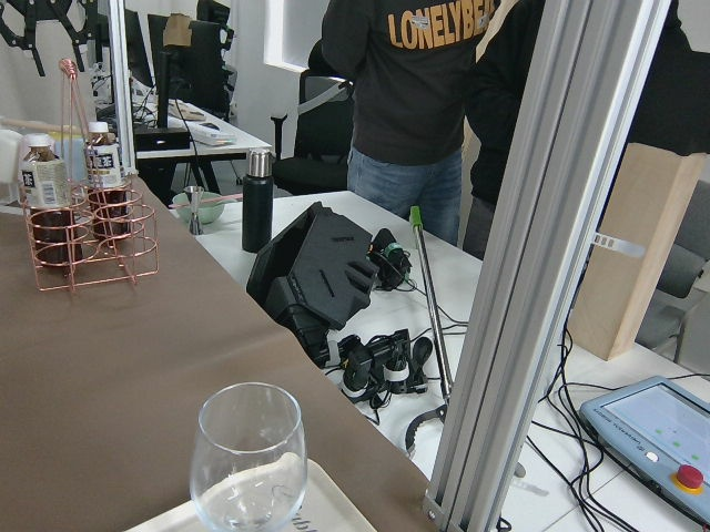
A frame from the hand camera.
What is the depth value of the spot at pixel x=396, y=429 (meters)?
0.753 meters
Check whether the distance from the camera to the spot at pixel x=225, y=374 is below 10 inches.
nope
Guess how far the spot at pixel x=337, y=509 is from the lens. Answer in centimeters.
49.6 centimeters
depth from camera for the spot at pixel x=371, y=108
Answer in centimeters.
149.3 centimeters
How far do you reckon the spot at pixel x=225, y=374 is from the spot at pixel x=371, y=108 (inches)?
41.1 inches
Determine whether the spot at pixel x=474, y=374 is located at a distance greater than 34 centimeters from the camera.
yep
